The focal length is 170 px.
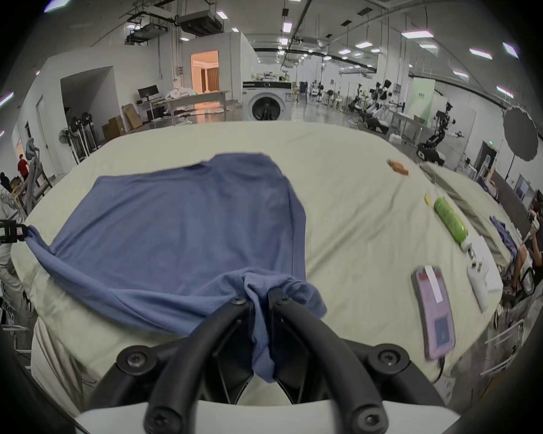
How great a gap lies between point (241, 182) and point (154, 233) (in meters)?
0.213

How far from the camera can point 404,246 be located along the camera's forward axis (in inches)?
10.78

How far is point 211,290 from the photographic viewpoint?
15.5 centimetres

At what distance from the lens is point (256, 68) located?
5562mm

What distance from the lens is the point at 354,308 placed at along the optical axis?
19.9cm

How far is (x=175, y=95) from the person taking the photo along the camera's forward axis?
5.082 ft

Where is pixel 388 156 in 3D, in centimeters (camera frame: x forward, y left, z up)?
(63.6, -53.9, 27.6)

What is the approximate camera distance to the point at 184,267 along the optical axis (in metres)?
0.234

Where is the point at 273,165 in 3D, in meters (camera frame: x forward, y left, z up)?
(0.424, -0.005, 0.132)

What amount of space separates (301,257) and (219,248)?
0.428ft

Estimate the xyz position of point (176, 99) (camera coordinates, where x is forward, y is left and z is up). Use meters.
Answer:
(1.531, 1.139, 1.427)

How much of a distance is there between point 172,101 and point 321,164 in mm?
2165

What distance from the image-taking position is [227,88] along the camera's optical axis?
16.711ft

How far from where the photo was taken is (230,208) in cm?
33.0

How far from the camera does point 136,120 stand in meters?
3.594

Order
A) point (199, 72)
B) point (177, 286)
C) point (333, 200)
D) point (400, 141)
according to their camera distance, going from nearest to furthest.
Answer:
point (177, 286), point (333, 200), point (400, 141), point (199, 72)

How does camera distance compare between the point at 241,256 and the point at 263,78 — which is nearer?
the point at 241,256

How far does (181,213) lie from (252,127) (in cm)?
63.4

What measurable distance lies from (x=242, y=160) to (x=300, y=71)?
825.2 centimetres

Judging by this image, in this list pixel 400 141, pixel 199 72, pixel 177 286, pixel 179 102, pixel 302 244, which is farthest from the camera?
pixel 199 72

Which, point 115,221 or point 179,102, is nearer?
point 115,221

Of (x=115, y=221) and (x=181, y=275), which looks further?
(x=115, y=221)

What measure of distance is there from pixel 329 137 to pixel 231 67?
6575 millimetres
